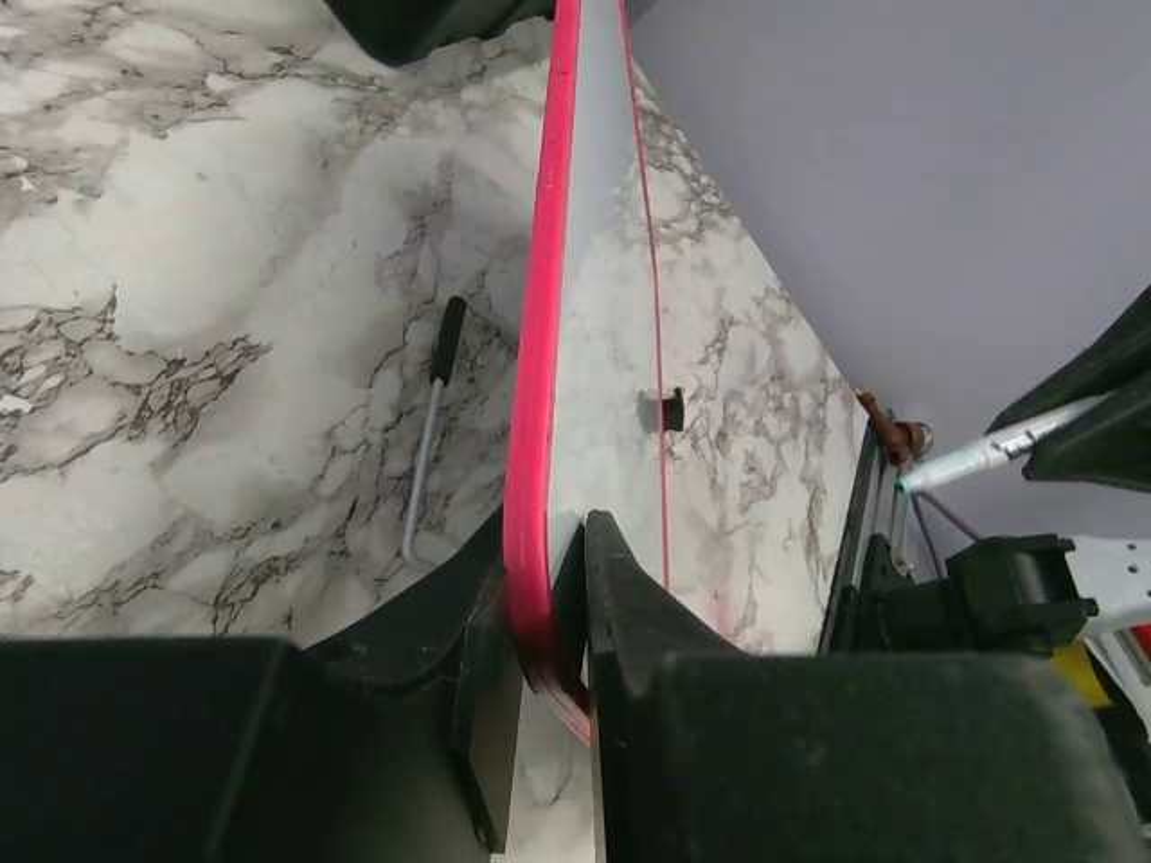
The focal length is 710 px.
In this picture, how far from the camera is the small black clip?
0.447 meters.
